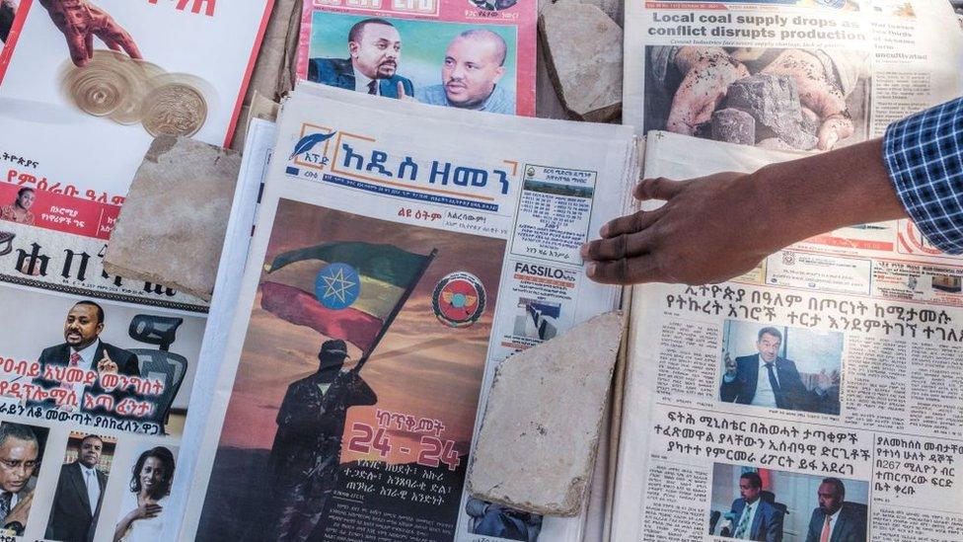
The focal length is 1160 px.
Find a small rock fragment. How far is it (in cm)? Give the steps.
Location: (546, 421)
Edge pixels: (508, 505), (597, 316)
Span in pixels = √((597 - 508)² + (505 - 316)²) = 209 px
True span ≈ 15.7 cm
Depth = focal length × true span / span in pixels = 1160 × 15.7 / 209 = 87.1 cm
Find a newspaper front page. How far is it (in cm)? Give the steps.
Location: (397, 316)
Edge pixels: (266, 537), (511, 118)
Span in pixels = √((511 - 266)² + (537 - 118)²) = 485 px
True span ≈ 38.4 cm
Depth = focal length × true span / span in pixels = 1160 × 38.4 / 485 = 91.8 cm
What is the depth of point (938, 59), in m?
0.997
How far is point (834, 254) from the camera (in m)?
0.930
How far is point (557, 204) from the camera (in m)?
0.936
